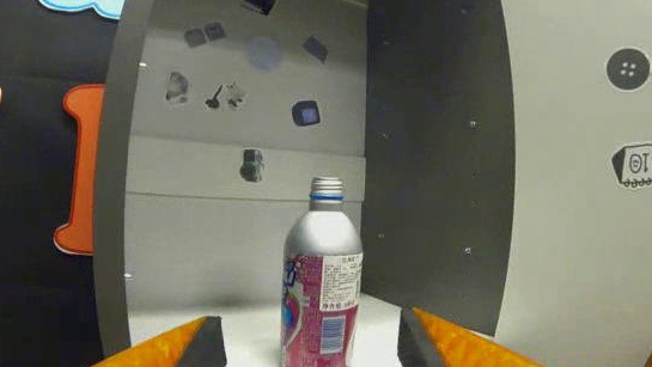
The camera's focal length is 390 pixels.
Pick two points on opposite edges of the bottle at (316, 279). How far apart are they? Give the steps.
Real size: about 6.1 cm
Opposite edges: (283, 277), (360, 283)
Size in pixels = sqrt((360 - 283)^2 + (283 - 277)^2) = 77 px
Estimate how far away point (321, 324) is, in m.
0.28
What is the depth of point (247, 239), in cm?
49.8
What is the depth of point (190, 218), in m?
0.47
